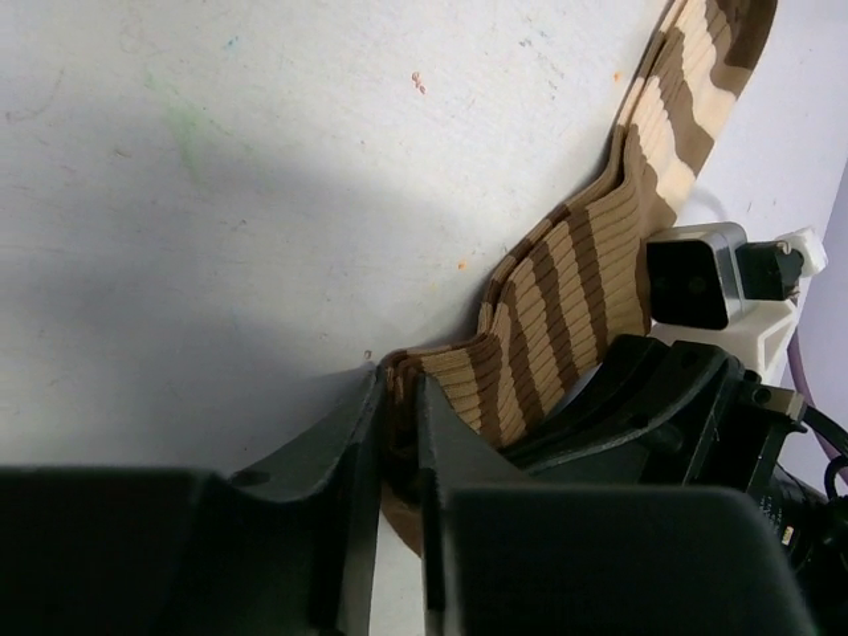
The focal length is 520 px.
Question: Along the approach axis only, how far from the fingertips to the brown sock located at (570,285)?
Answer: Roughly 5.8 centimeters.

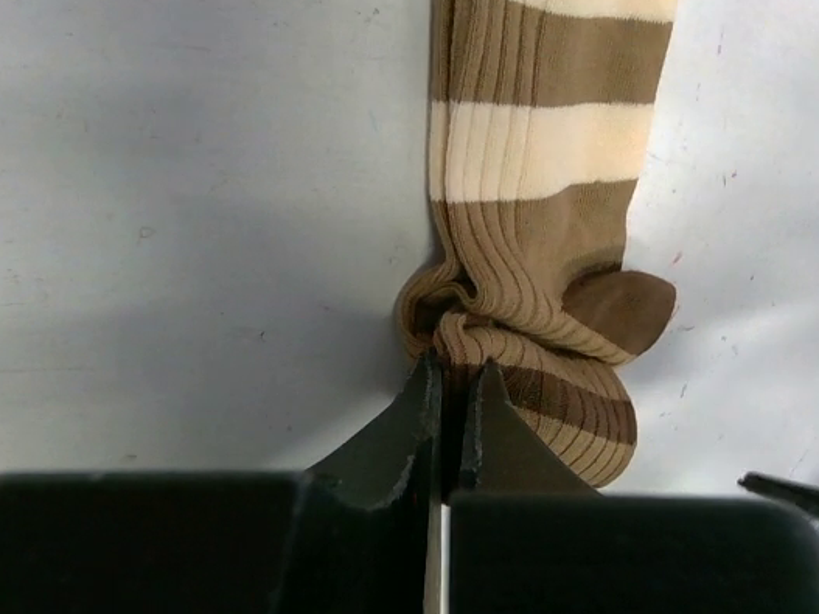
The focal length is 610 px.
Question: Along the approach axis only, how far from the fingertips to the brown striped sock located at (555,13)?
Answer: Roughly 6.3 centimeters.

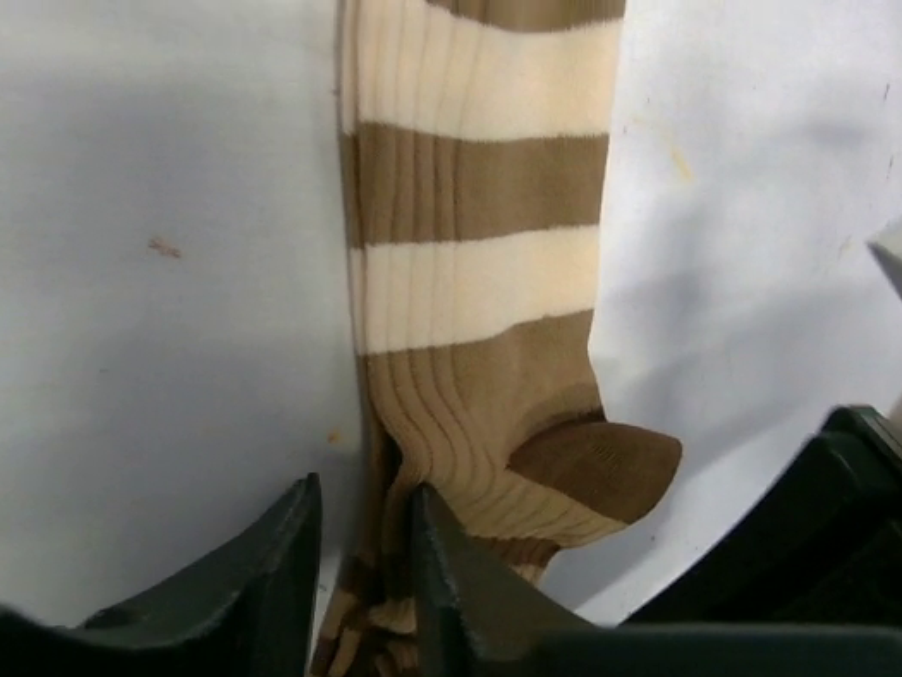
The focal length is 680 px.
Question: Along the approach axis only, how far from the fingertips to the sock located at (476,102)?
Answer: Roughly 6.6 centimeters.

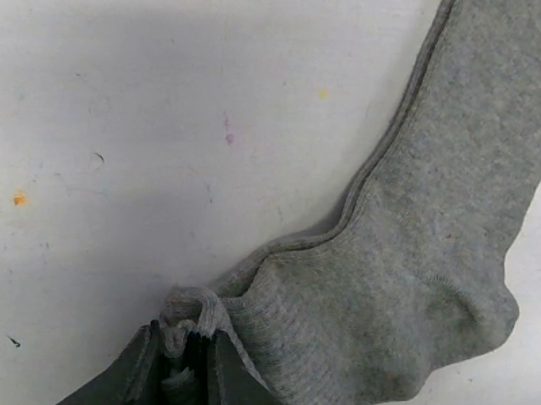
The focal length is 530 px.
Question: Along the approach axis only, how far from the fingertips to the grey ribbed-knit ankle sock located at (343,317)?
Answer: Roughly 2.3 centimeters.

